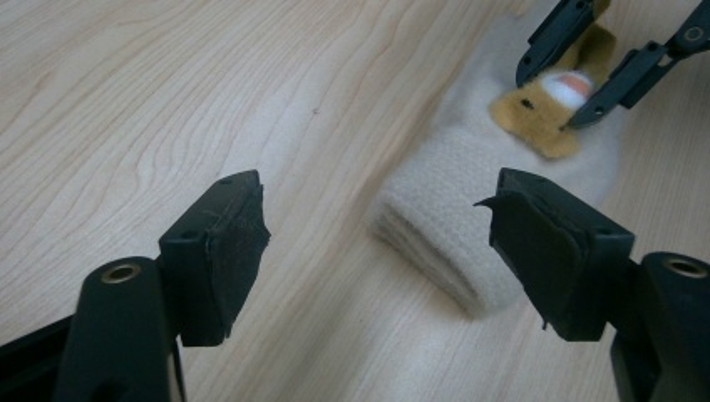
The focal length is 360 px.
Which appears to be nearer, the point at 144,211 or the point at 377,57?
the point at 144,211

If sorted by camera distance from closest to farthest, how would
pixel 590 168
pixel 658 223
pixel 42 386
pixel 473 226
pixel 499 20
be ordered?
pixel 42 386 < pixel 473 226 < pixel 590 168 < pixel 658 223 < pixel 499 20

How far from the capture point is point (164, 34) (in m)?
0.20

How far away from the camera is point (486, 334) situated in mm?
167

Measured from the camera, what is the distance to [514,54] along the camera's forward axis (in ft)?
0.65

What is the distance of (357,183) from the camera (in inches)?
7.31

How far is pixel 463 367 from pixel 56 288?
0.573 ft

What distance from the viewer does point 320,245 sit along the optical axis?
17.0 centimetres

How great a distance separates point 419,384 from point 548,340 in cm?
6.7

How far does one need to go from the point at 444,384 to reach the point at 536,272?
9.8cm

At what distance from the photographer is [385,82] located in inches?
8.41

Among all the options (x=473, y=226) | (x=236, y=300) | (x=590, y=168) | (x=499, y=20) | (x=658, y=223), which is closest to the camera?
(x=236, y=300)

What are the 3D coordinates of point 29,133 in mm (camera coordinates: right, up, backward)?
(-153, 32, -170)

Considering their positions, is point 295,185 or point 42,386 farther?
point 295,185

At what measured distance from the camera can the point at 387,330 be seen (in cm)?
16.1

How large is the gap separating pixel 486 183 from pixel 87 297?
13.8 centimetres

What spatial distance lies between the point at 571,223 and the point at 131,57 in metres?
0.22

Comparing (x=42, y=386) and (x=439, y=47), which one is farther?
(x=439, y=47)

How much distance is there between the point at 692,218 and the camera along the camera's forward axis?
0.21 meters

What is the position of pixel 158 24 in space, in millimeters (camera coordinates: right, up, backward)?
(-112, 101, -205)

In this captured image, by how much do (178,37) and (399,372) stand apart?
0.21 meters

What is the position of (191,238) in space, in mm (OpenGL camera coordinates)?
(-31, -7, -70)

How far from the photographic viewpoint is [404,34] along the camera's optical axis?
23.2 centimetres
